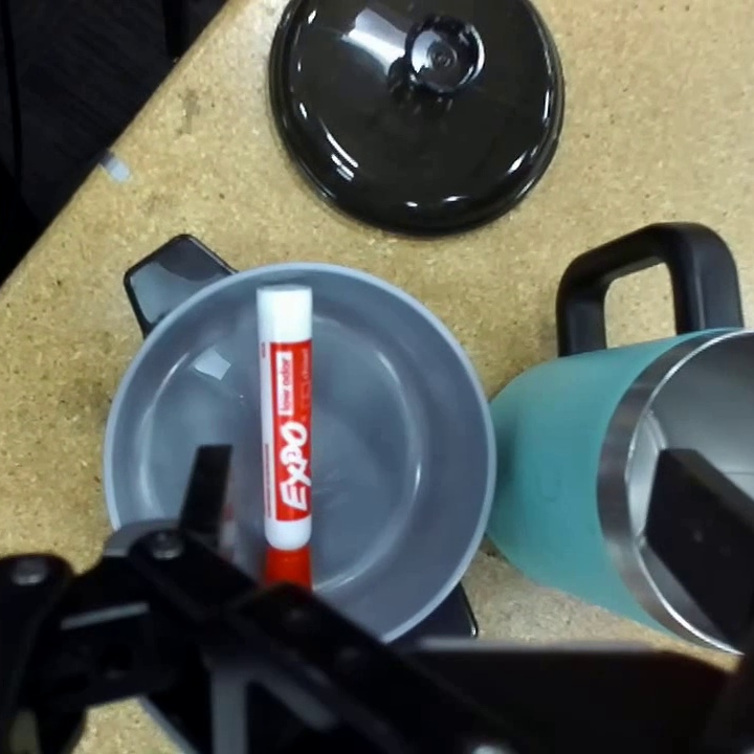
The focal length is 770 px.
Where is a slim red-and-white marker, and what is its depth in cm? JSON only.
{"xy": [283, 300], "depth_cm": 23.9}
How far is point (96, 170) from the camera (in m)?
0.295
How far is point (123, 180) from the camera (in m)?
0.295
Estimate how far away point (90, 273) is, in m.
0.291
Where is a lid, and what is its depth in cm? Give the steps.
Position in the image: (417, 85)
Edges: (273, 117), (561, 117)
Size in the image = 561 - 273 = 288 px
Actual size ~ 11.8 cm
Distance = focal length * actual size / size in the image = 770 * 11.8 / 288 = 31.5 cm
